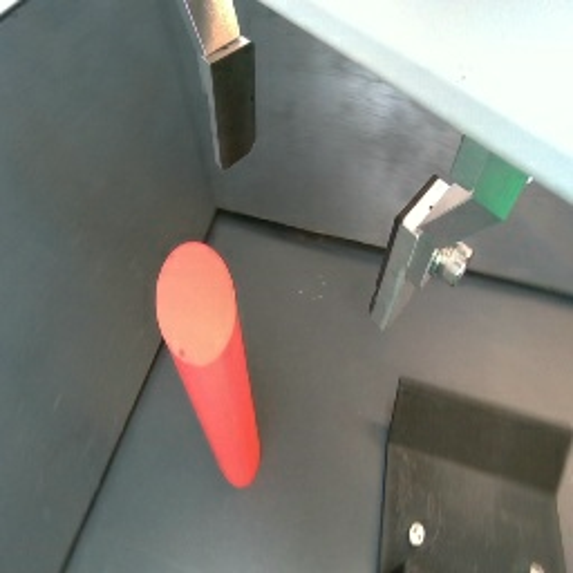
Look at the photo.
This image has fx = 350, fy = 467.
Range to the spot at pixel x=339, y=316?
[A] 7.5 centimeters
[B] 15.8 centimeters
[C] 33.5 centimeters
C
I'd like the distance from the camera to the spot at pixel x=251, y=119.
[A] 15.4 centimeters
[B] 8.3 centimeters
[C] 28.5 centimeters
A
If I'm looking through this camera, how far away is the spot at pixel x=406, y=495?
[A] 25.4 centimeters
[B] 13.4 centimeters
A
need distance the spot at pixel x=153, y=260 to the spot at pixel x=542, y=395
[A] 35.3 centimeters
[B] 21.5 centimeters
A
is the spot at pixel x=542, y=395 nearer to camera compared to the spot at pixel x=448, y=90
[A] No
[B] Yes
A
